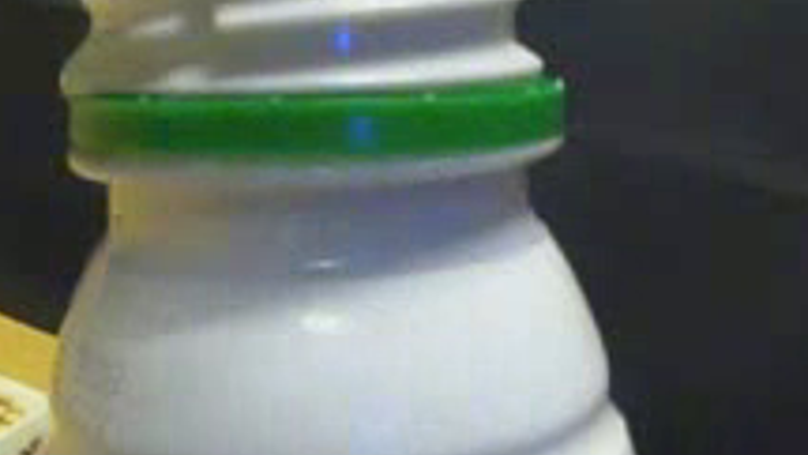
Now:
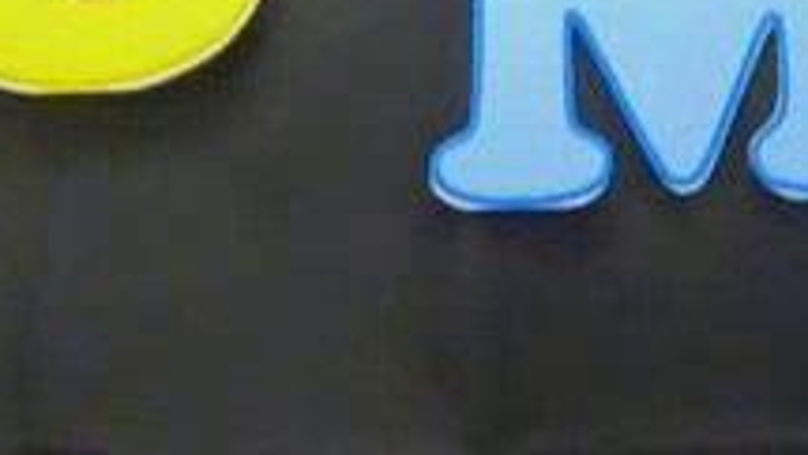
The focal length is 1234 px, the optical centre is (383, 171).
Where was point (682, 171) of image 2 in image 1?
out of view
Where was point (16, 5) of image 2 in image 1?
out of view
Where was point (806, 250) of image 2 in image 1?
out of view
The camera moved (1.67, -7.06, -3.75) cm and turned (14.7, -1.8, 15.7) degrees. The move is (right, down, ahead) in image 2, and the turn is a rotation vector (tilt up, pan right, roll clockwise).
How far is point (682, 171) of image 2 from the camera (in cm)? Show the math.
Same point in image 1: out of view, so can't triangulate
Depth ~ 73.8 cm
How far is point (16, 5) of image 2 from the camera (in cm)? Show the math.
Same point in image 1: out of view, so can't triangulate
Depth ~ 86.8 cm
